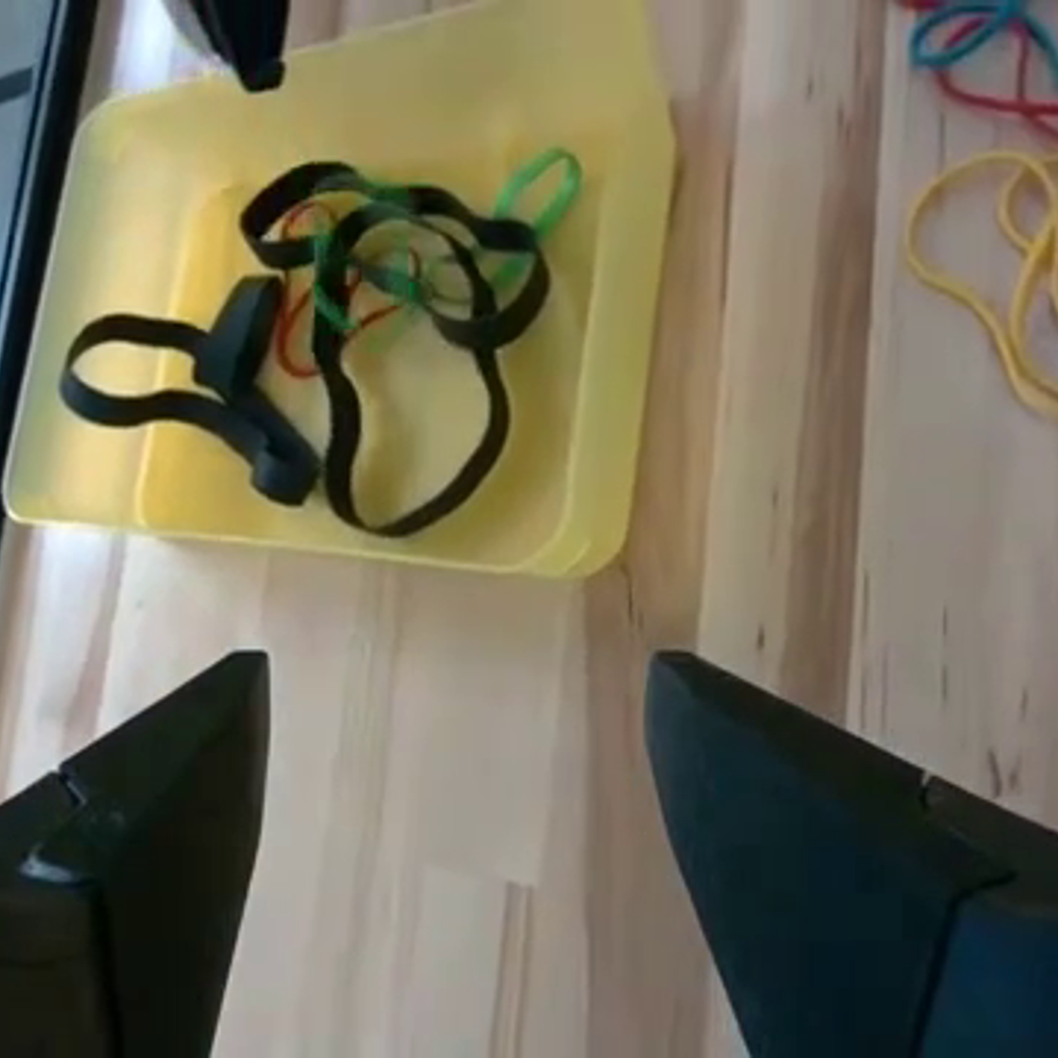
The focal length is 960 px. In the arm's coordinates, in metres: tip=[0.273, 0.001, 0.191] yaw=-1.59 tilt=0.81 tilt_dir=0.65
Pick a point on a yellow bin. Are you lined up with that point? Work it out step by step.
Yellow bin: pixel (433, 101)
Spot straight below the gripper: (811, 751)
Offset right in the picture ≈ -0.104 m
Offset up in the picture ≈ 0.244 m
Picture right, in the arm's axes = (cos(yaw), sin(yaw)) = (cos(-1.59), sin(-1.59)) = (-0.019, -1.000)
Picture up, in the arm's axes = (-sin(yaw), cos(yaw)) = (1.000, -0.019)
Move = offset right · picture right + offset up · picture up = -0.104 · (-0.019, -1.000) + 0.244 · (1.000, -0.019) = (0.246, 0.099) m
Goal = tip + move = (0.273, 0.001) + (0.246, 0.099) = (0.519, 0.100) m
Length of the move = √(0.246² + 0.099²) = 0.265 m
Lined up (within 0.02 m)? 0.265 ≥ 0.02, so no
